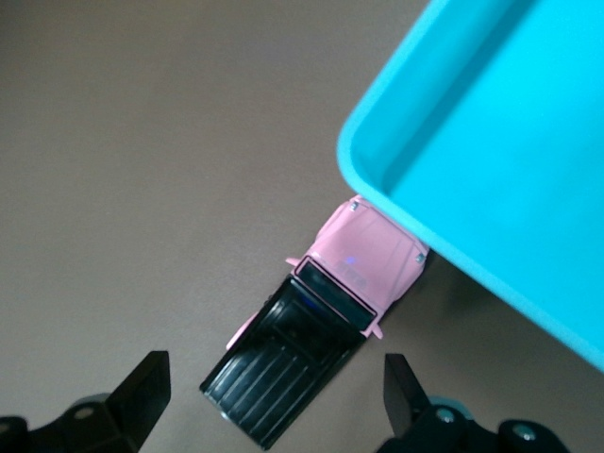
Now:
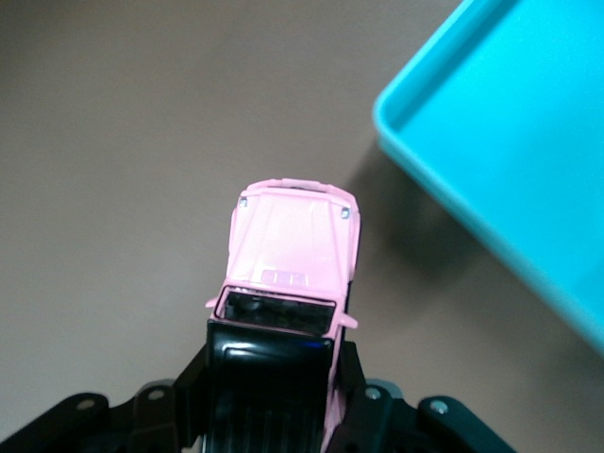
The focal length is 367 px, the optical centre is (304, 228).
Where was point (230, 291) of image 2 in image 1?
moved
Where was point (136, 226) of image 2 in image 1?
[127, 364]
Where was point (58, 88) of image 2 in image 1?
[6, 207]
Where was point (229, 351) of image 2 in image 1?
moved
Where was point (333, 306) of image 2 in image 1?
moved
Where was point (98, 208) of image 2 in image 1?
[77, 348]
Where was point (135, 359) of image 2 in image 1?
out of view
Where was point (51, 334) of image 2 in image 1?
out of view
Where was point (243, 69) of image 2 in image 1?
[215, 111]
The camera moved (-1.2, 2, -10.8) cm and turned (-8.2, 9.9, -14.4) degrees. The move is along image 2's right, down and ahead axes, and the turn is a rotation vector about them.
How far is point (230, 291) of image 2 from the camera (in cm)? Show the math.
In image 1: it moved, so can't triangulate
Estimated depth ~ 12.9 cm
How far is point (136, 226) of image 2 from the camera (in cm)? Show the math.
In image 1: (127, 364)
Lens distortion: small
Without the rotation = (127, 364) rotated by (8.2, -9.9, 14.4) degrees = (24, 260)
Parallax in x = 24 - 136 = -112 px
Pixels from centre = 24 - 304 = -280 px
Depth = (focal length * move right - pixels from centre * move ahead) / parallax = (367 * (-1.2) - (-280) * (-10.8)) / (-112) = (-440.4 - 3024) / (-112) = -3464.4 / (-112) = 30.9 cm
